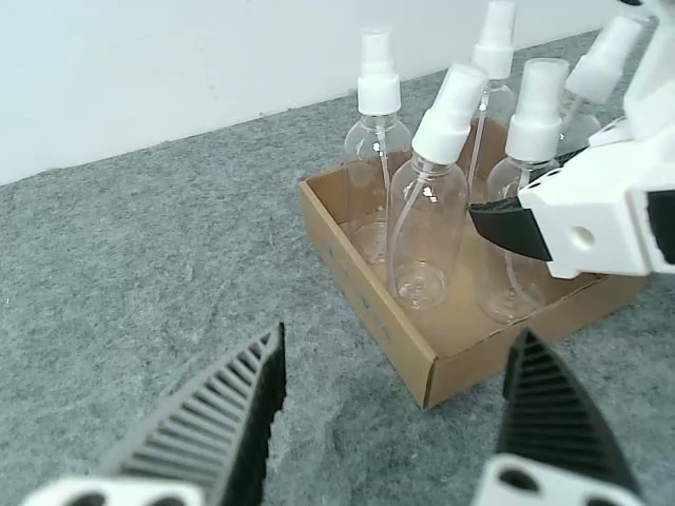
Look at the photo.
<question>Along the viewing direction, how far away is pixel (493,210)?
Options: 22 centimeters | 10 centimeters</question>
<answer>22 centimeters</answer>
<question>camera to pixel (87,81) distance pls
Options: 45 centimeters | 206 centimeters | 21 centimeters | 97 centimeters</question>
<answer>45 centimeters</answer>
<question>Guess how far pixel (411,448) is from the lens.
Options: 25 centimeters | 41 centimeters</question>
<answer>25 centimeters</answer>
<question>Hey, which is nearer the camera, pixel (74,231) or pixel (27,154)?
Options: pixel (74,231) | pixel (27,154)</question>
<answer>pixel (74,231)</answer>
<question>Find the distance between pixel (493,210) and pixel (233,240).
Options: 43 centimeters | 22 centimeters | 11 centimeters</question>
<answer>22 centimeters</answer>
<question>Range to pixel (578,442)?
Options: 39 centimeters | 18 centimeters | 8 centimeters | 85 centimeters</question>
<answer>8 centimeters</answer>
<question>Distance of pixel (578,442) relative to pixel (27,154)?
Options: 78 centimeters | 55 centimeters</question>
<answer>55 centimeters</answer>
